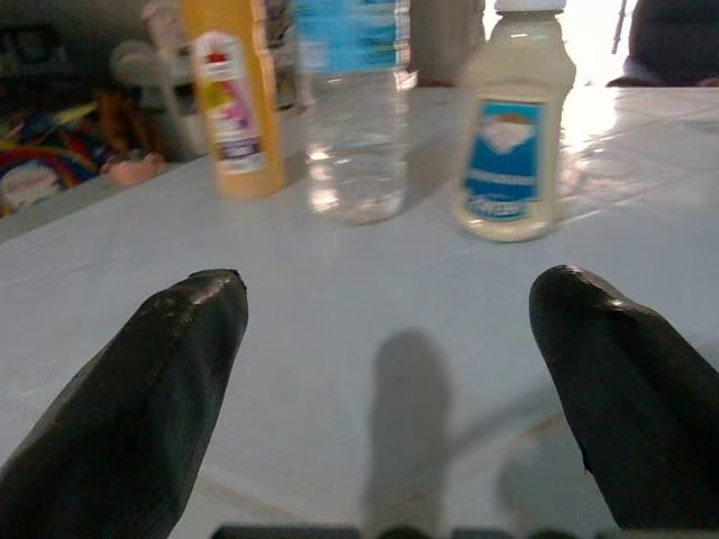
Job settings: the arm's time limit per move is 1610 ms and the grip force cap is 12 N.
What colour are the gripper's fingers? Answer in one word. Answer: Black
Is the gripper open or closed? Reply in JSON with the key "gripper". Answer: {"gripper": "open"}
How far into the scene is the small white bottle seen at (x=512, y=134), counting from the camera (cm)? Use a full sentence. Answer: The small white bottle seen at (x=512, y=134) lies at roughly 24 cm from the camera.
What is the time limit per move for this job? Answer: The time limit per move is 1610 ms.
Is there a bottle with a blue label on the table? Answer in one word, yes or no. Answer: Yes
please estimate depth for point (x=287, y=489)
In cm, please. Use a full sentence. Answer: The estimated depth of point (x=287, y=489) from the camera is 13 cm.
